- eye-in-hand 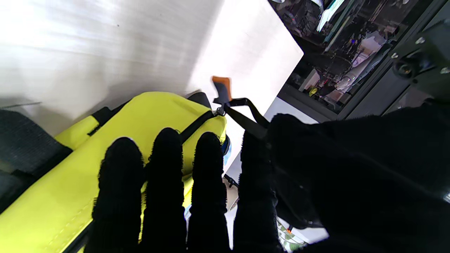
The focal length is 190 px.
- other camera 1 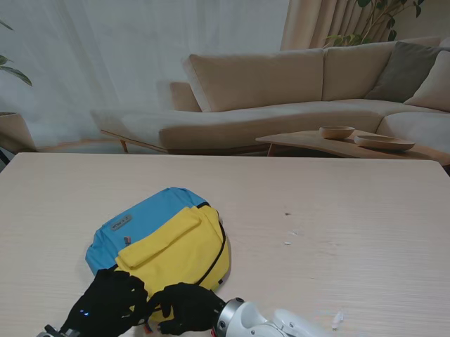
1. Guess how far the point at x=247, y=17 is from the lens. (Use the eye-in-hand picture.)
approx. 9.7 inches
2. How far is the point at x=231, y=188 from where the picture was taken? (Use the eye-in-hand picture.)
approx. 40.1 inches
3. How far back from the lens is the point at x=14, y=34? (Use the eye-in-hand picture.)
approx. 3.6 inches
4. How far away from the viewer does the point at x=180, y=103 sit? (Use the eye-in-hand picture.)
approx. 6.8 inches
